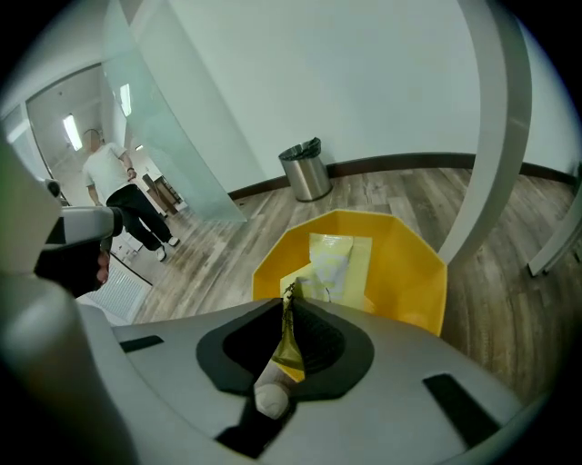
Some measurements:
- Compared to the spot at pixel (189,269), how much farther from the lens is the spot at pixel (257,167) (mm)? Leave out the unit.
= 219
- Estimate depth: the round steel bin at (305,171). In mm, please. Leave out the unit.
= 677
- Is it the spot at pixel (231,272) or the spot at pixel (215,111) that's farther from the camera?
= spot at pixel (215,111)
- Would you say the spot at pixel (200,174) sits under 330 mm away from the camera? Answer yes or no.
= No
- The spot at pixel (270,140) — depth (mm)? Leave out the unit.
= 845
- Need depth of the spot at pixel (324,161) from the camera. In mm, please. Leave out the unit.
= 842
